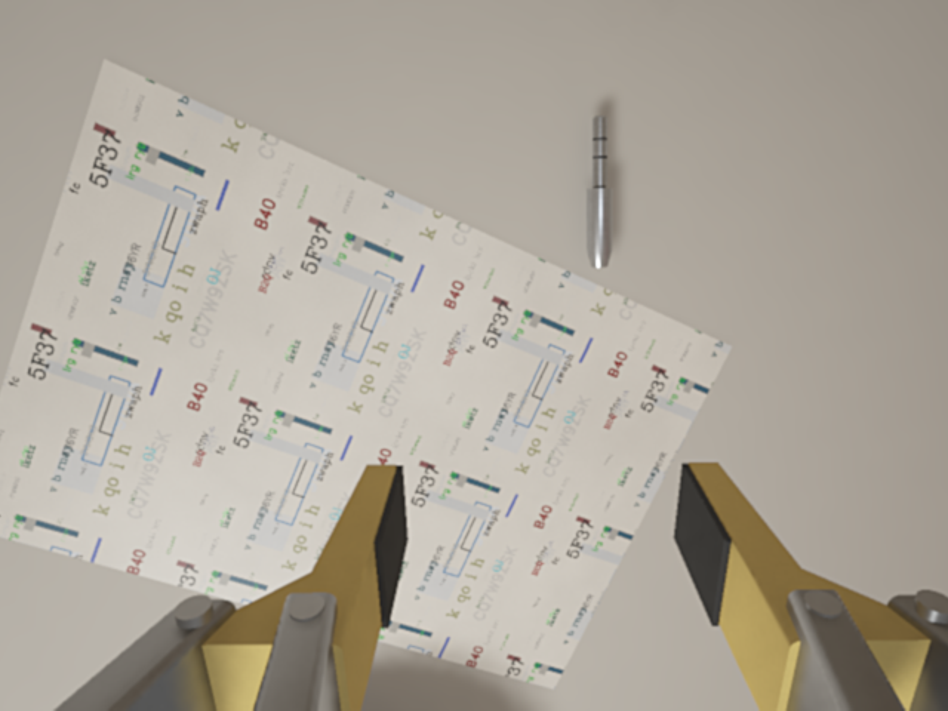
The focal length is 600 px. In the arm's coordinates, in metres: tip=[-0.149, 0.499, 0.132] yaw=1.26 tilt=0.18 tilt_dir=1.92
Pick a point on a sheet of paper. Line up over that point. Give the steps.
Sheet of paper: at (314, 363)
Spot straight below the gripper: (467, 338)
Gap right in the picture ≈ -0.070 m
Gap up in the picture ≈ -0.009 m
Picture right, in the arm's axes = (cos(yaw), sin(yaw)) = (cos(1.26), sin(1.26)) = (0.306, 0.952)
Picture up, in the arm's axes = (-sin(yaw), cos(yaw)) = (-0.952, 0.306)
Move = gap right * picture right + gap up * picture up = -0.070 * (0.306, 0.952) + (-0.009) * (-0.952, 0.306) = (-0.013, -0.069) m
New position = tip + move = (-0.149, 0.499) + (-0.013, -0.069) = (-0.162, 0.430) m
Length of the move = sqrt((-0.013)^2 + (-0.069)^2) = 0.070 m
Already lined up (within 0.02 m)? 0.070 >= 0.02, so no
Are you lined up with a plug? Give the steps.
Plug: at (599, 200)
Spot straight below the gripper: (467, 338)
Gap right in the picture ≈ 0.057 m
Gap up in the picture ≈ 0.061 m
Picture right, in the arm's axes = (cos(yaw), sin(yaw)) = (cos(1.26), sin(1.26)) = (0.306, 0.952)
Picture up, in the arm's axes = (-sin(yaw), cos(yaw)) = (-0.952, 0.306)
Move = gap right * picture right + gap up * picture up = 0.057 * (0.306, 0.952) + 0.061 * (-0.952, 0.306) = (-0.041, 0.073) m
New position = tip + move = (-0.149, 0.499) + (-0.041, 0.073) = (-0.190, 0.572) m
Length of the move = sqrt((-0.041)^2 + 0.073^2) = 0.084 m
Lined up (within 0.02 m)? 0.084 >= 0.02, so no
